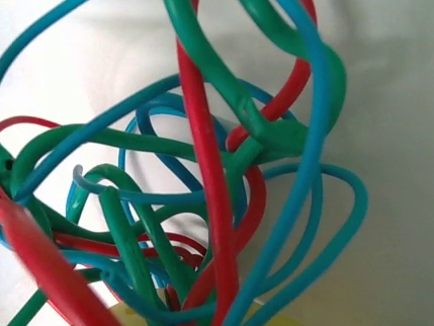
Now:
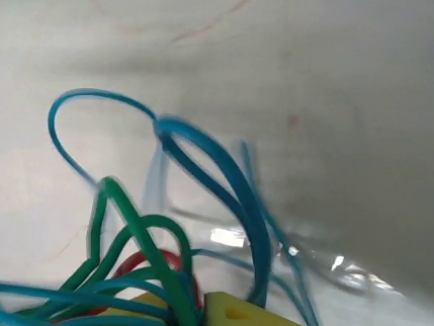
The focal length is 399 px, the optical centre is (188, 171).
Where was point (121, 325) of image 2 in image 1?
on the gripper
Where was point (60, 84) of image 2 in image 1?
out of view
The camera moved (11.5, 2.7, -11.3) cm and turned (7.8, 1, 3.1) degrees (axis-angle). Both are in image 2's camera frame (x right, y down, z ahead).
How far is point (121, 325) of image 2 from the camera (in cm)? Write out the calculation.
Same point in image 1: it moves with the camera, so can't triangulate
Depth ≈ 7.4 cm
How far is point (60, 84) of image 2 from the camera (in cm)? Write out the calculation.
Same point in image 1: out of view, so can't triangulate
Depth ≈ 15.7 cm
